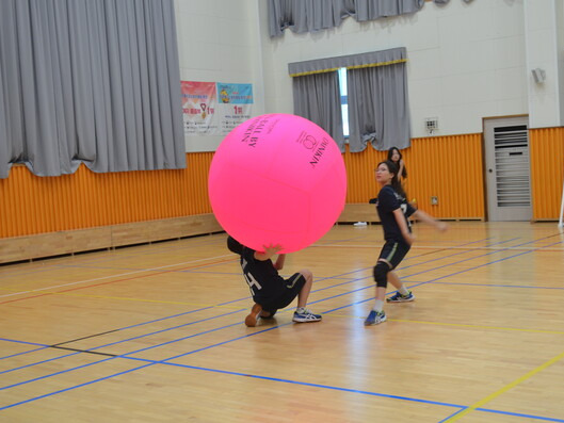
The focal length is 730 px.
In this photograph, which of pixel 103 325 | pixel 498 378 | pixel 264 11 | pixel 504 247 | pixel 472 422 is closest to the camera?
pixel 472 422

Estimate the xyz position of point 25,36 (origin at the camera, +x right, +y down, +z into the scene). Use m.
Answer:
(-4.54, -3.09, 12.94)

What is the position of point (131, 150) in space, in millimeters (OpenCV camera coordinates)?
(-3039, -1229, 14772)

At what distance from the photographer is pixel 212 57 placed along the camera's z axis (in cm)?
1667

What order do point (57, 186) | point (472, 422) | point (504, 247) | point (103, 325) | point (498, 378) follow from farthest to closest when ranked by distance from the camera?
point (57, 186) > point (504, 247) > point (103, 325) > point (498, 378) > point (472, 422)

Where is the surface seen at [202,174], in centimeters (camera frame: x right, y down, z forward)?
(-181, -84, 1649)

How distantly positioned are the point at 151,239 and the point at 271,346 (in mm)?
9832

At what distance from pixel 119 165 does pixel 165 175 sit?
1290 mm

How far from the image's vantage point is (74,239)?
13779mm

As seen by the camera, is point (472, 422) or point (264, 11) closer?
point (472, 422)

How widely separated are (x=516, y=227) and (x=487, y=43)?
154 inches

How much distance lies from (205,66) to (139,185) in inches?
129

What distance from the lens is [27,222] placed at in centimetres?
1318

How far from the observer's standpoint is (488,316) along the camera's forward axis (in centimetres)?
617

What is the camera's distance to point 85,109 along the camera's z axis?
13932 mm

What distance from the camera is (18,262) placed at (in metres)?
13.1

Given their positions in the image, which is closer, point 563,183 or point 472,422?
point 472,422

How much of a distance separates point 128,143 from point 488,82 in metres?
7.46

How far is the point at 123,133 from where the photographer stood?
14555mm

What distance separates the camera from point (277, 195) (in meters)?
4.83

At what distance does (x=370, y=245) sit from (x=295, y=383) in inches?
306

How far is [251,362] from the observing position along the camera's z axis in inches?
205

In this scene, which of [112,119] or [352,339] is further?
[112,119]
